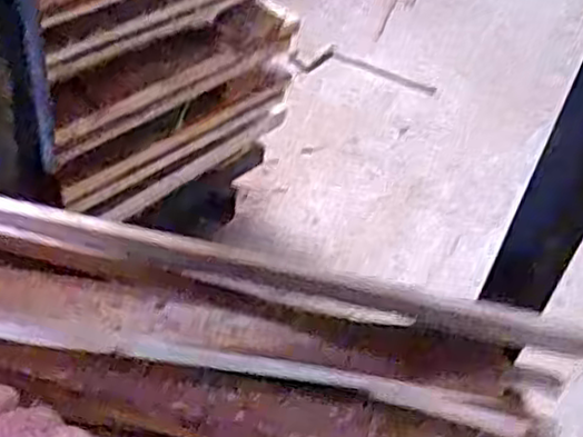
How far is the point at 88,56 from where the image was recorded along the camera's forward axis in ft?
2.573

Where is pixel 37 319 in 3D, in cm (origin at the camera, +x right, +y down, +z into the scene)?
(-17.6, 7.0, 54.3)

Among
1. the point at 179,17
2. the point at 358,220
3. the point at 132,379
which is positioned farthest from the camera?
the point at 358,220

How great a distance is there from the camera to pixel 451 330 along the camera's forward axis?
23.14 inches

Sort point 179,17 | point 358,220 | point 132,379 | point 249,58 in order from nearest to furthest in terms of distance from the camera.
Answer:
point 132,379 → point 179,17 → point 249,58 → point 358,220

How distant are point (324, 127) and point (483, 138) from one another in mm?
273

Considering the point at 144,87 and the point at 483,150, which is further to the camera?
the point at 483,150

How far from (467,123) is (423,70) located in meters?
0.186

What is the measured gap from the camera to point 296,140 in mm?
1367

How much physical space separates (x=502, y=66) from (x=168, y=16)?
918 mm

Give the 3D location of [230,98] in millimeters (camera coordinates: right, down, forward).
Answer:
(-72, -140, 944)

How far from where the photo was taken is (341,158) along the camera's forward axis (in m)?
1.323

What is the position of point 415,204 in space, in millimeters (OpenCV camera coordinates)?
(196, -22, 1273)

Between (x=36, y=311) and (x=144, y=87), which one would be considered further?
(x=144, y=87)

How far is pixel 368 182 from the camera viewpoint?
1308 millimetres

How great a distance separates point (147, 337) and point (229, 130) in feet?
1.489

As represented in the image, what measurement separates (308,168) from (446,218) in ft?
0.774

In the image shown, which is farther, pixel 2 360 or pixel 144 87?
pixel 144 87

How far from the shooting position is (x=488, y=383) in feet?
1.870

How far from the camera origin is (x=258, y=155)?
1136 mm

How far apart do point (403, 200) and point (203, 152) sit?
16.08 inches

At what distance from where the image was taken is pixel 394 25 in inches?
61.89

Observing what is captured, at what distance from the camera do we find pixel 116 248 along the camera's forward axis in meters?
0.610
